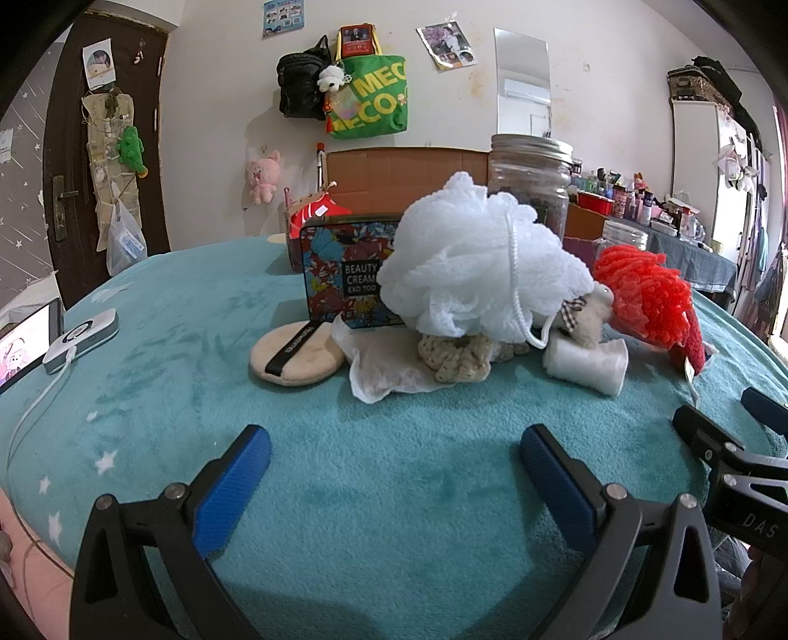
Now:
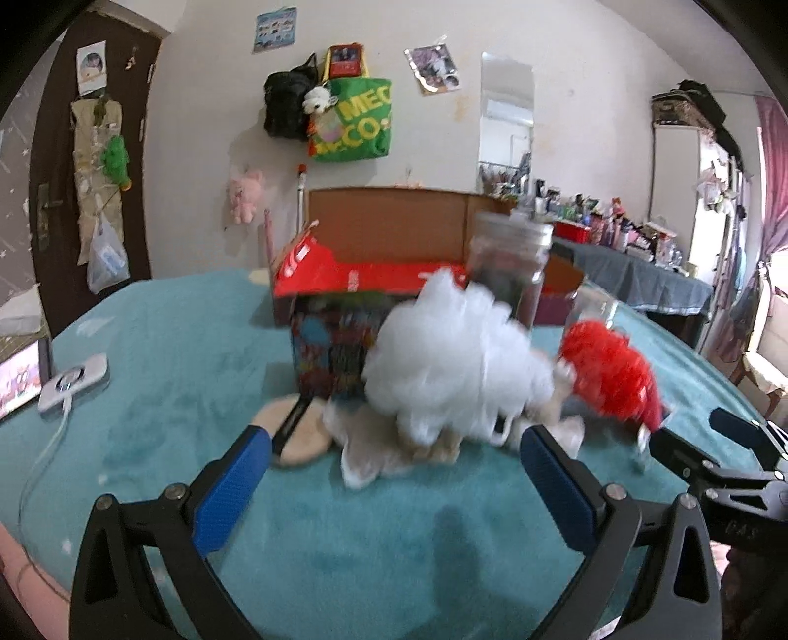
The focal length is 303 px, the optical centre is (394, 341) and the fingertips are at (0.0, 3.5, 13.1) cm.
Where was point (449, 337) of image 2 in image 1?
[471, 219]
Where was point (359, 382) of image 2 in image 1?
[375, 300]
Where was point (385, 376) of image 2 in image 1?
[401, 272]
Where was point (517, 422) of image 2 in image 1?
[555, 335]
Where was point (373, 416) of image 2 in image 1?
[390, 333]
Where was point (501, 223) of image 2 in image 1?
[521, 143]
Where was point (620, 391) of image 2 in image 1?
[662, 311]
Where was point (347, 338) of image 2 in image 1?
[363, 253]
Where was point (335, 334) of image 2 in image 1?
[349, 248]
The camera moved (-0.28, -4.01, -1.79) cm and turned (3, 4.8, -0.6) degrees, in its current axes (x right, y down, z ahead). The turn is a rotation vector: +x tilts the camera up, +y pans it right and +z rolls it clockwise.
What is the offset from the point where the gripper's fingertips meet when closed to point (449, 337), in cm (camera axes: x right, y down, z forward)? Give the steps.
In image 1: (471, 219)
Lens distortion: too large to triangulate
Depth ≈ 12.8 cm
Right of the camera = (x - centre x) × depth / focal length = (449 - 394) × 12.8 / 303 = 2.3 cm
Down from the camera = (y - centre y) × depth / focal length = (337 - 341) × 12.8 / 303 = -0.2 cm
From the fingertips = (right, down, depth) - fingertips = (2.3, -0.2, 12.8) - (0.0, 3.5, 13.1) = (2.3, -3.7, -0.3) cm
If I closed now, would that point be between the fingertips? no
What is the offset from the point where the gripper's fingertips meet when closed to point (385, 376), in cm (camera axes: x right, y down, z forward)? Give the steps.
In image 1: (401, 272)
Lens distortion: small
Without the rotation = (401, 272) rotated by (-3, -4.8, 0.6) degrees = (376, 288)
Parallax in y = 288 - 376 = -88 px
Pixels from centre = 288 - 341 = -53 px
Depth = (focal length × move down - pixels from centre × move ahead) / parallax = (303 × (-4.01) - (-53) × (-1.79)) / (-88) = (-1215.03 - 94.87) / (-88) = -1309.9 / (-88) = 14.9 cm
Right of the camera = (x - centre x) × depth / focal length = (385 - 394) × 14.9 / 303 = -0.4 cm
Down from the camera = (y - centre y) × depth / focal length = (376 - 341) × 14.9 / 303 = 1.7 cm
From the fingertips = (right, down, depth) - fingertips = (-0.4, 1.7, 14.9) - (0.0, 3.5, 13.1) = (-0.4, -1.8, 1.8) cm
If I closed now, would that point be between the fingertips? no
